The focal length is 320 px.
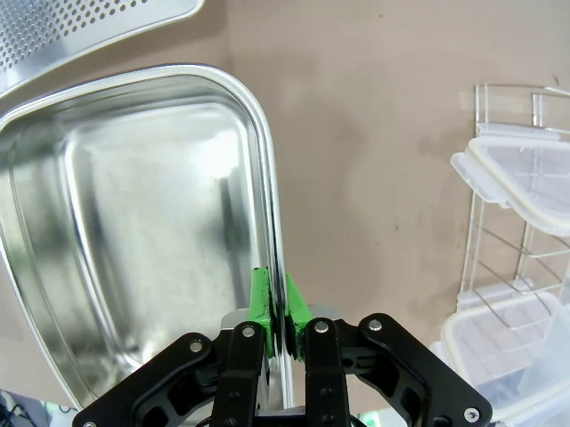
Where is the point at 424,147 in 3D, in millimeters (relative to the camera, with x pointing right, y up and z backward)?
(131, 70, -289)

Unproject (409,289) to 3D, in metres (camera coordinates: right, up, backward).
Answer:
(0.132, -0.077, -0.333)

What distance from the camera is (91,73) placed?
261mm

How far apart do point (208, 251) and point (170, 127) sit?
4.08 inches

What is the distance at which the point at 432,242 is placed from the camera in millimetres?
318

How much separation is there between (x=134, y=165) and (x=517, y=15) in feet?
1.40

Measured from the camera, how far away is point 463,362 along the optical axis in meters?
0.27

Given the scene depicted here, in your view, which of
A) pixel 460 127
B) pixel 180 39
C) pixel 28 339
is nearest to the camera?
pixel 180 39

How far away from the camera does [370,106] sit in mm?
278

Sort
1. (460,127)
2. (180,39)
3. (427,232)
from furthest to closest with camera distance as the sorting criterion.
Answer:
(427,232) → (460,127) → (180,39)

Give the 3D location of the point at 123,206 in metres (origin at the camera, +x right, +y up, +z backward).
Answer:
(-0.138, 0.010, -0.246)

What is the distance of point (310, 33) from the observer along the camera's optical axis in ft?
0.84

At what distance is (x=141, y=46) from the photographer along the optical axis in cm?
25.6

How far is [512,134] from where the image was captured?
0.28 m

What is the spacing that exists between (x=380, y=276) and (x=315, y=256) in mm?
74

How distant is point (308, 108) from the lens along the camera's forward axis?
277 mm

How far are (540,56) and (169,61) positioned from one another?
40.6 centimetres

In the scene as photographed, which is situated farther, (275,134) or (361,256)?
(361,256)

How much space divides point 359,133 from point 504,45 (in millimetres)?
203

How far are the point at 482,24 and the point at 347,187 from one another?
0.23 metres

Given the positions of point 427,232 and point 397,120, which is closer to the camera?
point 397,120

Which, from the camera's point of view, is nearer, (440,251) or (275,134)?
(275,134)

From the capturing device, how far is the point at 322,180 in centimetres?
29.7
